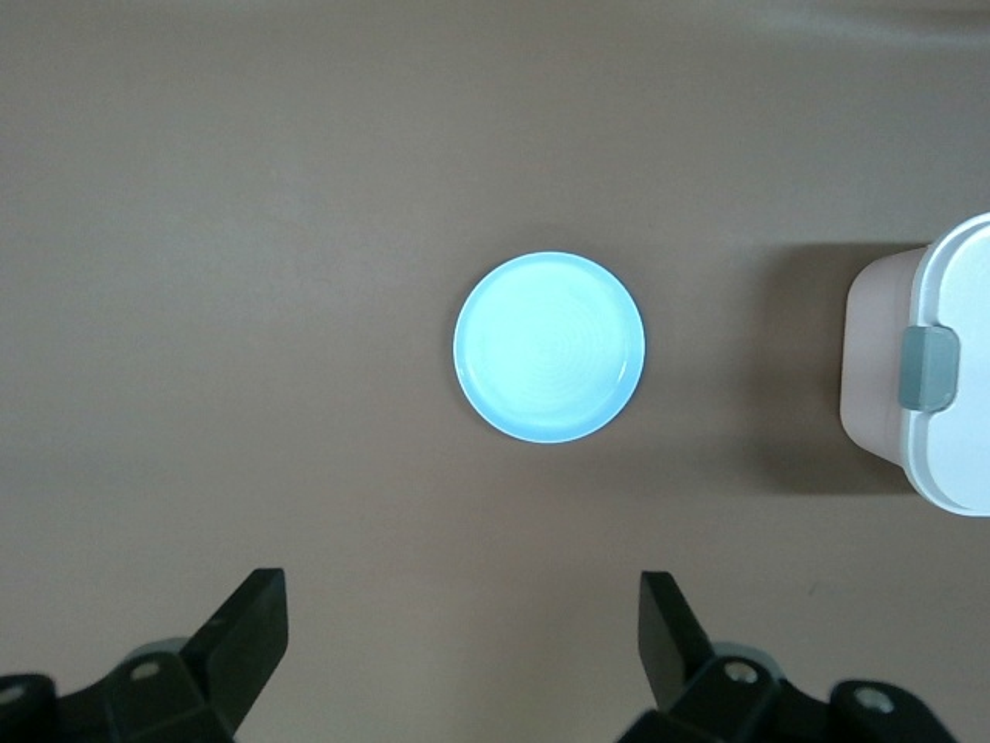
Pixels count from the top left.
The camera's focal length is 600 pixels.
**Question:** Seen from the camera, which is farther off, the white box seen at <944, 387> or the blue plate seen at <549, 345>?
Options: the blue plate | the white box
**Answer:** the blue plate

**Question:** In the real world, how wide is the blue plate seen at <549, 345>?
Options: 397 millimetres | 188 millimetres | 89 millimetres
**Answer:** 188 millimetres

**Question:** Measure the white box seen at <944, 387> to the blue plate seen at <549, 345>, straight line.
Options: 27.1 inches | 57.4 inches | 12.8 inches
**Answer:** 12.8 inches

